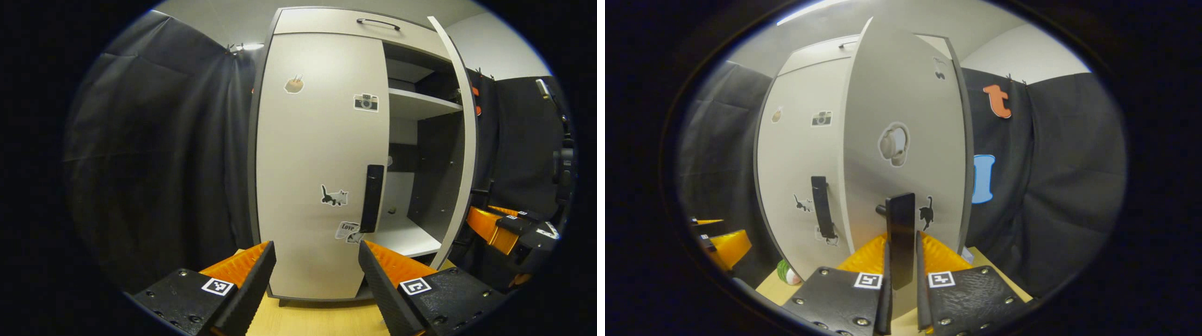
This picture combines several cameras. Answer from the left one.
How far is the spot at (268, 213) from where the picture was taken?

The camera depth at the spot at (268, 213) is 33.9 cm.

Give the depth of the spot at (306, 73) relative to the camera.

From where the picture was taken, the spot at (306, 73) is about 29.3 cm away.

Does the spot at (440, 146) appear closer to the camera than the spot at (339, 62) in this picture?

no

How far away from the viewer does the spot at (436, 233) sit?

The camera is separated from the spot at (436, 233) by 38.1 cm.

